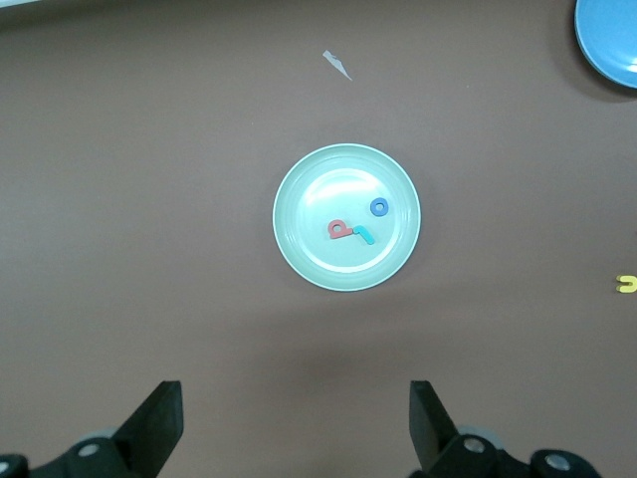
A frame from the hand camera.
Is the breadth of the green plate @ (318, 190) smaller than 15 cm?
No
What depth does the camera see the pinkish-red letter @ (338, 230) at in centimetres? No need to be exact.
Roughly 54 cm
depth from camera for the blue plate @ (609, 35)
[centimetres] No need to be exact.
Roughly 51 cm
depth of the white scrap @ (338, 65)
[centimetres] No need to be exact.
Roughly 53 cm
Measure the pinkish-red letter @ (338, 230) to the white scrap @ (338, 65), straight line. [centimetres] No need to be exact.
Roughly 23 cm
